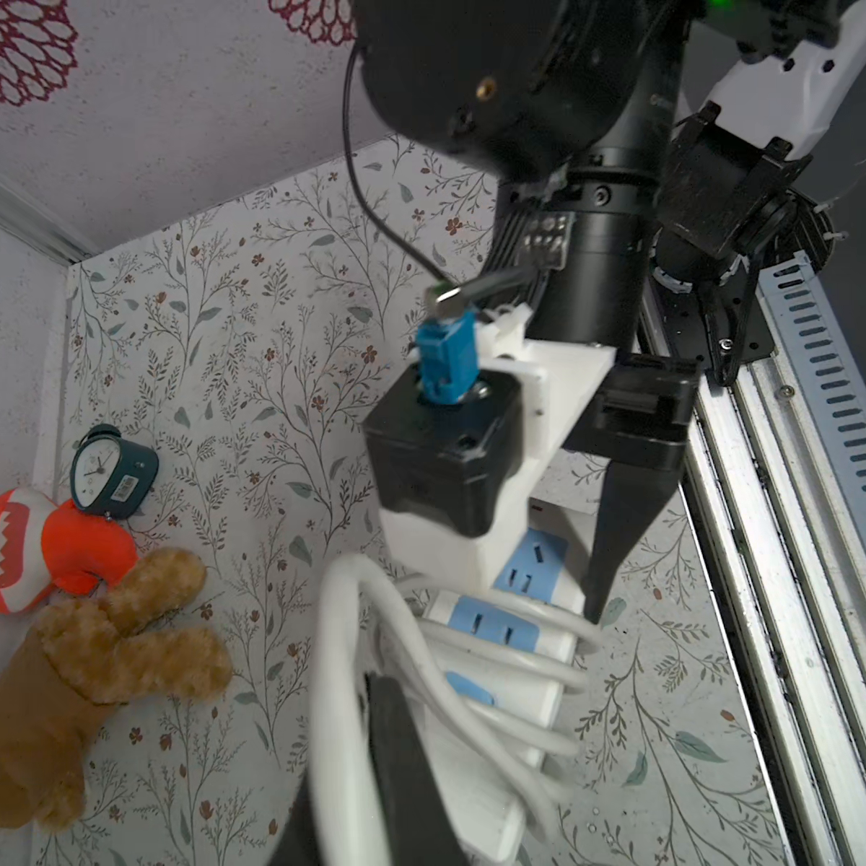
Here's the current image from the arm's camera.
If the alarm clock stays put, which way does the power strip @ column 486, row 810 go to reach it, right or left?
left
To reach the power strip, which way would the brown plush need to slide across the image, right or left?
right
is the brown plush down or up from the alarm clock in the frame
down
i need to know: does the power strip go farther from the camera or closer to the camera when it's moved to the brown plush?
farther
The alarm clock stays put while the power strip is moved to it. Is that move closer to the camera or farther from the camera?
farther
